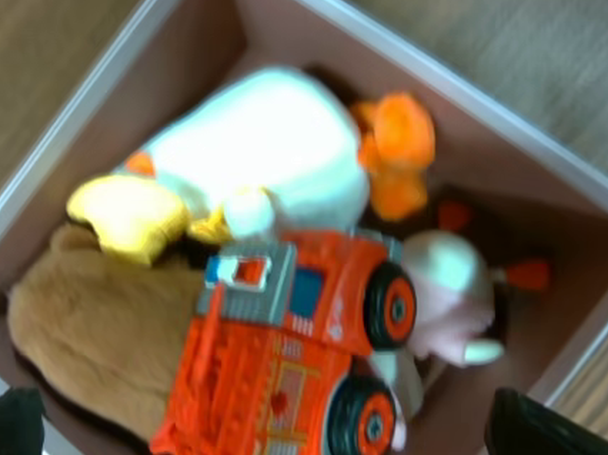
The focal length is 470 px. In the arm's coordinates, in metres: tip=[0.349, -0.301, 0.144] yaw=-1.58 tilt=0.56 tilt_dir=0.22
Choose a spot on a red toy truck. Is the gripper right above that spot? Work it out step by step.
Red toy truck: at (281, 420)
Going straight down, the gripper lands at: (286, 372)
Error right in the image ≈ -0.001 m
Error up in the image ≈ -0.015 m
Image right, in the arm's axes = (cos(yaw), sin(yaw)) = (cos(-1.58), sin(-1.58)) = (-0.009, -1.000)
Image up, in the arm's axes = (-sin(yaw), cos(yaw)) = (1.000, -0.009)
Move = error right × image right + error up × image up = -0.001 × (-0.009, -1.000) + (-0.015) × (1.000, -0.009) = (-0.015, 0.001) m
New position = tip + move = (0.349, -0.301) + (-0.015, 0.001) = (0.334, -0.300) m
Distance to move = √((-0.015)² + 0.001²) = 0.015 m
Lined up (within 0.02 m)? 0.015 < 0.02, so yes
